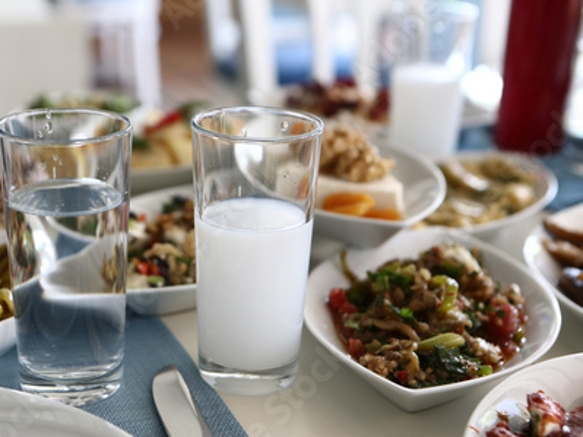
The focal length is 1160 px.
> Estimate the physical length of the tall drinking glass seen at (66, 247) from the picture.
14 centimetres, roughly.
> Ignore everything else; how wide is the tall drinking glass seen at (66, 247)?
I'd say 6 centimetres.
> Compute the depth of the grilled pepper dish seen at (430, 317) in camera coordinates.
It's roughly 60 centimetres from the lens.
> Actual length of the grilled pepper dish seen at (430, 317), please.
Around 10 centimetres, longest side.
